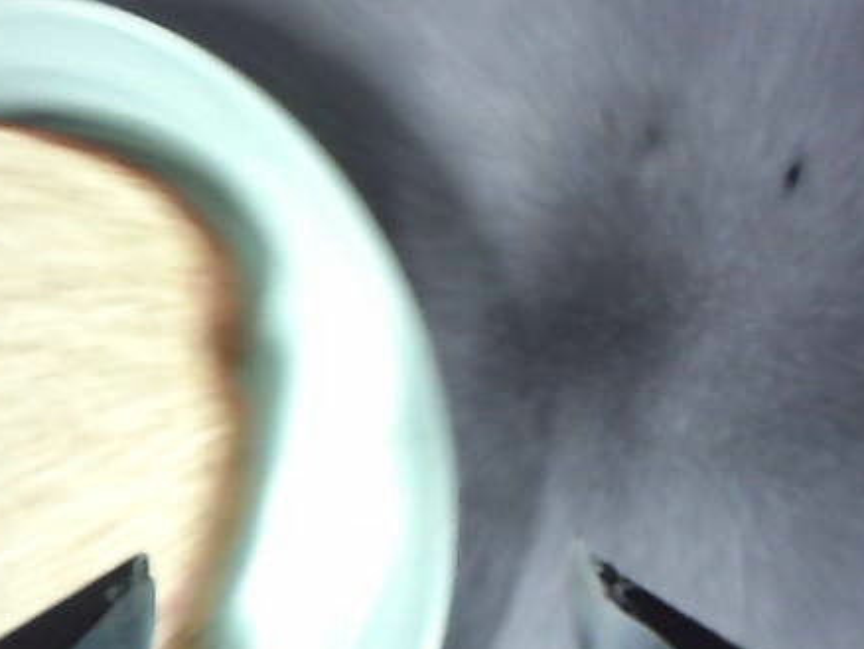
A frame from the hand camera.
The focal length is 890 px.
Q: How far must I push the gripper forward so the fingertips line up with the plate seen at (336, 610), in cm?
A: 4.2 cm along the approach axis.
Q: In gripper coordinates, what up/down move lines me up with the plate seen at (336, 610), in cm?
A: Go 3.4 cm down.
